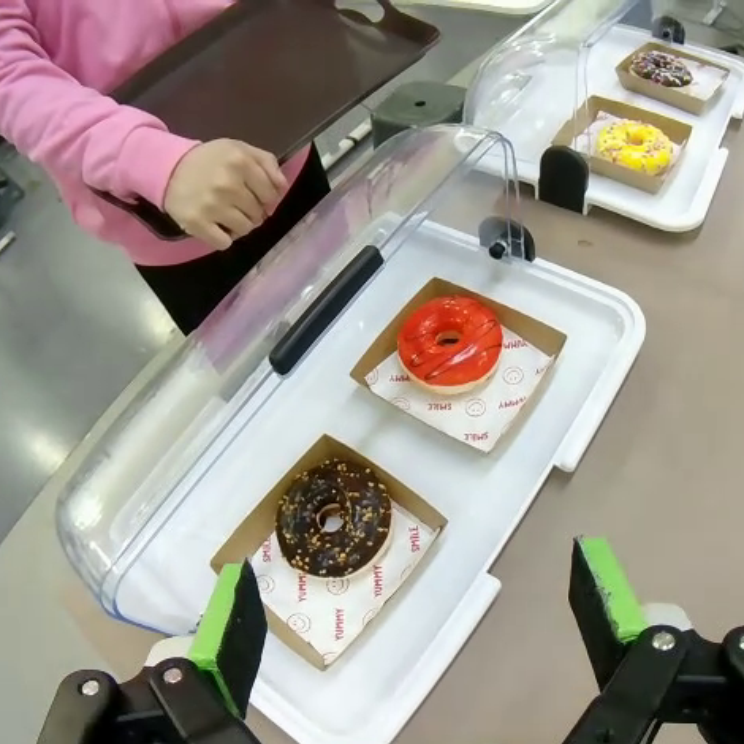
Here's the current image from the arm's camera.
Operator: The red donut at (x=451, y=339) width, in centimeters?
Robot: 8.8 cm.
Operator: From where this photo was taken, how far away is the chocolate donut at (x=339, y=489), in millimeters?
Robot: 430 mm.
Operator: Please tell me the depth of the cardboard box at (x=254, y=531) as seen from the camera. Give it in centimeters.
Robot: 44.5 cm.
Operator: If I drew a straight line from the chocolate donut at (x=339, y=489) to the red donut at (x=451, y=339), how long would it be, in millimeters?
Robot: 167 mm.
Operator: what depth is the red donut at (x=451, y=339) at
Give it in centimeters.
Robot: 50.1 cm.
